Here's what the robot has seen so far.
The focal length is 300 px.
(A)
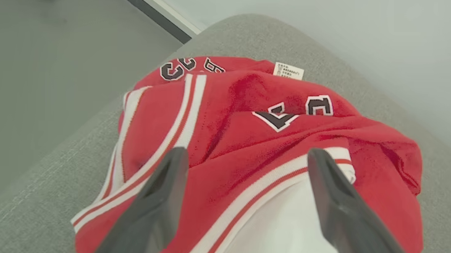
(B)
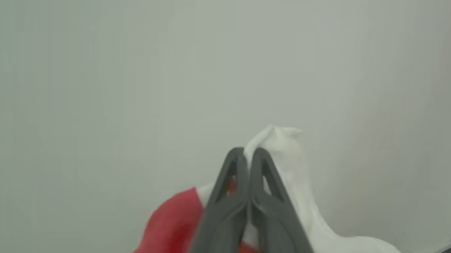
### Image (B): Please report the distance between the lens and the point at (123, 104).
~14 inches

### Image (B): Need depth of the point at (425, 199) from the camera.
~32 inches

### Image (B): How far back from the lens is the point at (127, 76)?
~14 inches

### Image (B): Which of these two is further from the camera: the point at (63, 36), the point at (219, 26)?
The point at (219, 26)

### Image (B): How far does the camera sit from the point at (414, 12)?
~23 inches

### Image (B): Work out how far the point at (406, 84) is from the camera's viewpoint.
~25 inches

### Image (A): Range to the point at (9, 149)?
~20 inches

